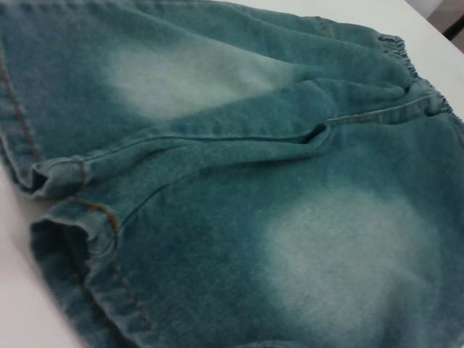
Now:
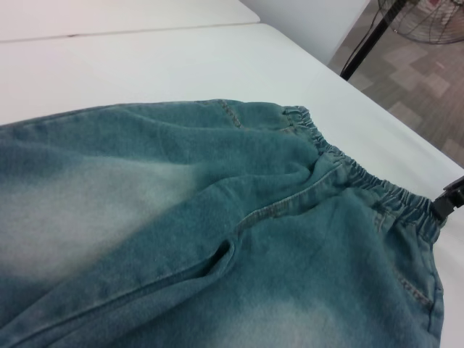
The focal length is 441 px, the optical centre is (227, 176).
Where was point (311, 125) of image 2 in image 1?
[405, 56]
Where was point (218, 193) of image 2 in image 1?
[315, 86]
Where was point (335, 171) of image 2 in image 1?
[427, 98]
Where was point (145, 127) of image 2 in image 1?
[250, 24]
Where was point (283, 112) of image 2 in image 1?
[379, 38]
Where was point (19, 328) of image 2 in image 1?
[153, 130]
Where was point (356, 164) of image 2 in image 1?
[445, 101]
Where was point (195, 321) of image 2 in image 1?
[286, 182]
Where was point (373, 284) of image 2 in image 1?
[454, 198]
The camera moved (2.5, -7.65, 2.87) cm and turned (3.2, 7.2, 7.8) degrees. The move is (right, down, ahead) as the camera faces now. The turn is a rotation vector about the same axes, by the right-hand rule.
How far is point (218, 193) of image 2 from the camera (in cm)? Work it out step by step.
In image 1: (315, 86)
Lens distortion: small
With the camera's turn undone = (315, 86) rotated by (-3.2, -7.2, -7.8) degrees = (247, 105)
Parallax in y = 105 - 193 = -88 px
Pixels from centre = 105 - 176 = -71 px
Depth = (focal length · move down - pixels from centre · move ahead) / parallax = (441 · (-7.65) - (-71) · 2.87) / (-88) = (-3373.65 - (-203.77)) / (-88) = -3169.88 / (-88) = 36.0 cm
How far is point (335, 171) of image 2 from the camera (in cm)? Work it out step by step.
In image 1: (427, 98)
Lens distortion: small
With the camera's turn undone = (427, 98) rotated by (-3.2, -7.2, -7.8) degrees = (352, 105)
Parallax in y = 105 - 171 = -66 px
Pixels from centre = 105 - 176 = -71 px
Depth = (focal length · move down - pixels from centre · move ahead) / parallax = (441 · (-7.65) - (-71) · 2.87) / (-66) = (-3373.65 - (-203.77)) / (-66) = -3169.88 / (-66) = 48.0 cm
